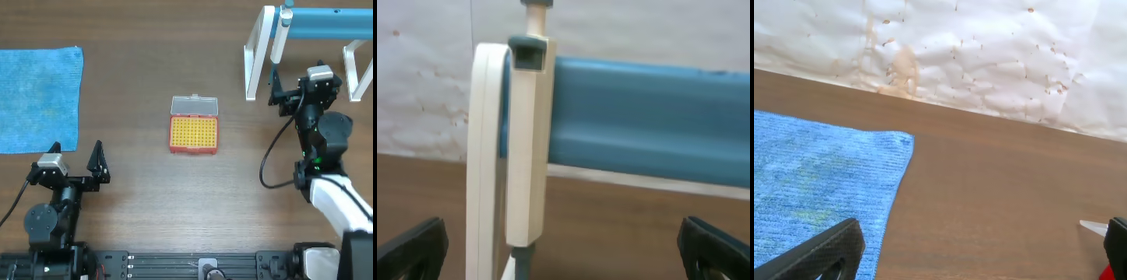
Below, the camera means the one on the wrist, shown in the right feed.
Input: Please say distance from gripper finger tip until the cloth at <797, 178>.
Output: about 31.7 cm
